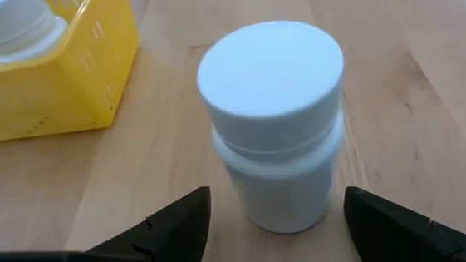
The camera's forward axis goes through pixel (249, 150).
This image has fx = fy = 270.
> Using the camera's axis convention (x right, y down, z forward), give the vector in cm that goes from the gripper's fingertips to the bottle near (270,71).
(-0.6, -3.8, -4.4)
